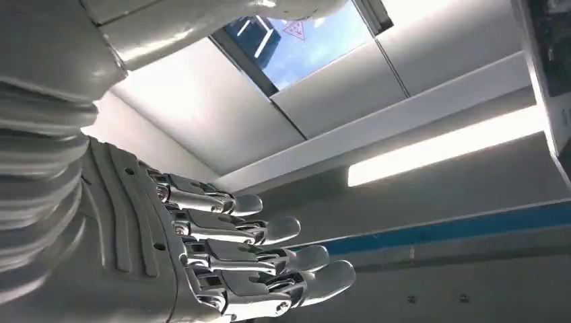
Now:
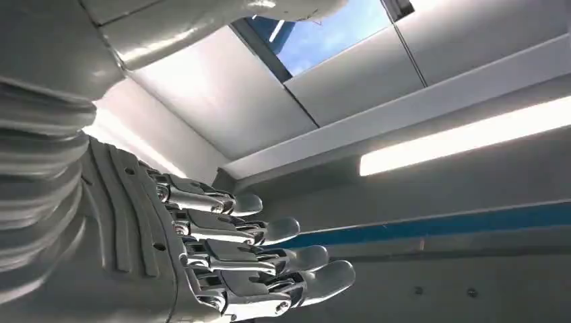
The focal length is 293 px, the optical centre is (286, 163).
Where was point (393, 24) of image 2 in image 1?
[374, 38]
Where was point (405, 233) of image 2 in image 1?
[395, 241]
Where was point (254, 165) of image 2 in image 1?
[244, 179]
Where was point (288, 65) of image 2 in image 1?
[274, 80]
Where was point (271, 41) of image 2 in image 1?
[256, 57]
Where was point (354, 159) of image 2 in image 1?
[342, 169]
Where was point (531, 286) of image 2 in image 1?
[521, 289]
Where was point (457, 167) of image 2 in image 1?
[443, 174]
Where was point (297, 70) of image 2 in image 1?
[283, 85]
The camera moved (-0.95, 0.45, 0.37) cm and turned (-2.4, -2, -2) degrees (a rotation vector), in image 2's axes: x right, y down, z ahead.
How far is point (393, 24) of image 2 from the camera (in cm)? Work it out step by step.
In image 1: (374, 38)
Lens distortion: small
Without the rotation = (374, 38) rotated by (2.4, 2, 2) degrees = (392, 25)
Disparity in x = 392 − 393 = -1 px, too small to triangulate
Depth by eye ≈ 244.6 cm
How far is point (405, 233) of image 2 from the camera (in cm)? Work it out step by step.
In image 1: (395, 241)
Lens distortion: small
Without the rotation = (395, 241) rotated by (2.4, 2, 2) degrees = (403, 233)
Disparity in x = 403 − 405 = -2 px, too small to triangulate
Depth by eye ≈ 161.5 cm
